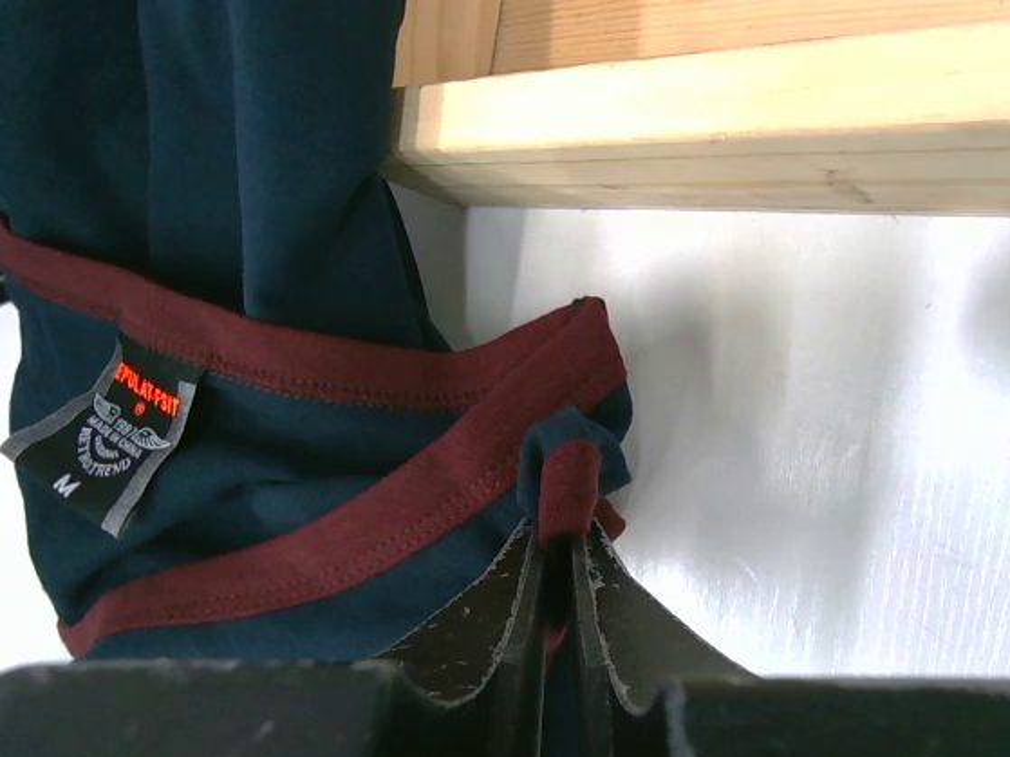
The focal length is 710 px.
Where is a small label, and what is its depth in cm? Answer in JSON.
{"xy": [102, 447], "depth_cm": 17.2}
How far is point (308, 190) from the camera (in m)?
0.160
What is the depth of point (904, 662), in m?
0.160
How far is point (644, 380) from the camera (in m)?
0.195
